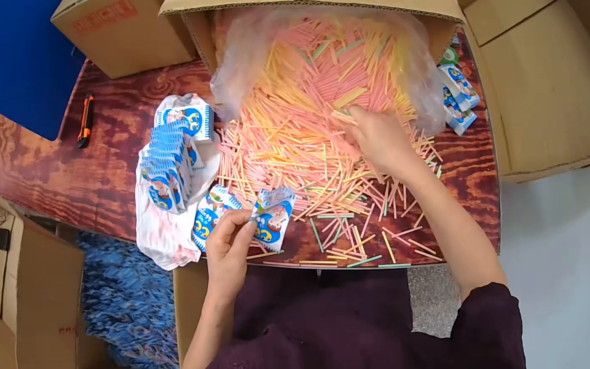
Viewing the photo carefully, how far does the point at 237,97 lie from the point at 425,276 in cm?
105.1

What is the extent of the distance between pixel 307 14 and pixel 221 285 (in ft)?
1.481

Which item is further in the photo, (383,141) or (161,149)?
(161,149)

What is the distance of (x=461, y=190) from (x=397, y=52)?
290 mm

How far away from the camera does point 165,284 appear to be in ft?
1.900

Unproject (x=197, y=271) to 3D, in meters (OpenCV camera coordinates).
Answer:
(-0.181, 0.165, 0.446)

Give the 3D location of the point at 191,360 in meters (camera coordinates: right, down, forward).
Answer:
(-0.161, 0.283, 0.321)

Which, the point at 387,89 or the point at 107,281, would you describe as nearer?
the point at 387,89

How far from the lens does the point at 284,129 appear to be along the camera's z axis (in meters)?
0.432

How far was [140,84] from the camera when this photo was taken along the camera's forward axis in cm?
51.4

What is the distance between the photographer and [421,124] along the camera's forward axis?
1.465 feet

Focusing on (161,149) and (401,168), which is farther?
(161,149)

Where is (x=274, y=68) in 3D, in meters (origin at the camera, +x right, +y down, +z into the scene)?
(-0.035, -0.194, 0.408)

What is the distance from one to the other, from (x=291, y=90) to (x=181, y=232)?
316 millimetres

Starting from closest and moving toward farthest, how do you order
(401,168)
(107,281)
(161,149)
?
1. (401,168)
2. (161,149)
3. (107,281)

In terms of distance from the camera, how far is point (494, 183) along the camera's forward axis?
437 mm

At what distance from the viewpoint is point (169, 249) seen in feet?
1.426

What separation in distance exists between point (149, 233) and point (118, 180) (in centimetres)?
14.7

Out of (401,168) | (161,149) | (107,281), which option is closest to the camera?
(401,168)

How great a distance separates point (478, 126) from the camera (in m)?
0.462

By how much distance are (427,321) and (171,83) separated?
129.6cm

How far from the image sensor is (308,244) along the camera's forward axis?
439 millimetres

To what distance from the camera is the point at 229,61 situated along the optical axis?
35.5 cm
